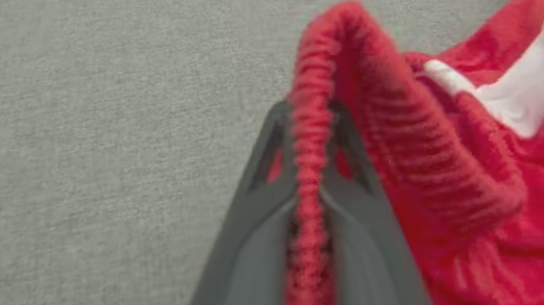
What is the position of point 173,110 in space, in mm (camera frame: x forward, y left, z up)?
(230, 43, 19)

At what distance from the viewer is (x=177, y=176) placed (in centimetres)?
20.6

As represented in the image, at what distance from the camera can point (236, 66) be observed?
0.247 metres

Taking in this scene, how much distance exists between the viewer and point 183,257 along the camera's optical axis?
0.600ft

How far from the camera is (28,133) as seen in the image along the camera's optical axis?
0.226m

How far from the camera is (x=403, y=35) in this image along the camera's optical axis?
253 millimetres

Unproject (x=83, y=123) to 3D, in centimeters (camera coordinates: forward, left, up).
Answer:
(22.8, 8.1, 1.3)

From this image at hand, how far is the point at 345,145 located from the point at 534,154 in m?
0.070

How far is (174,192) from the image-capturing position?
0.200 m

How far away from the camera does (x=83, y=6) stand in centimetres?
30.0

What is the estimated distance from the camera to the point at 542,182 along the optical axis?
130 millimetres

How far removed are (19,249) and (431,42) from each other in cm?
19.8

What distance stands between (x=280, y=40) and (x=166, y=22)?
0.218ft

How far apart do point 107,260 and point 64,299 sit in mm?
17

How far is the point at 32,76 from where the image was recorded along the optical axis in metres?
0.254

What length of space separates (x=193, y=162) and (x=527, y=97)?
4.98 inches

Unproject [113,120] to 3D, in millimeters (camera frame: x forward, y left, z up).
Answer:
(228, 68, 14)
